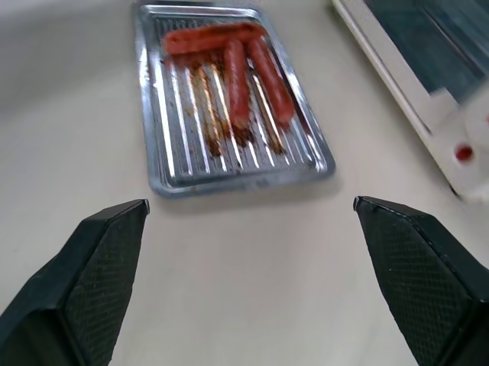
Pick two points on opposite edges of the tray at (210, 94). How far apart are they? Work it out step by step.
True size ≈ 14.1 cm
Edge pixels: (142, 101), (300, 86)
Size in the image = √((300 - 142)² + (101 - 86)²) = 159 px
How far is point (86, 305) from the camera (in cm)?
6.1
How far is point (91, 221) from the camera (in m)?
0.074
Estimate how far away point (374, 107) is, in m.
0.297
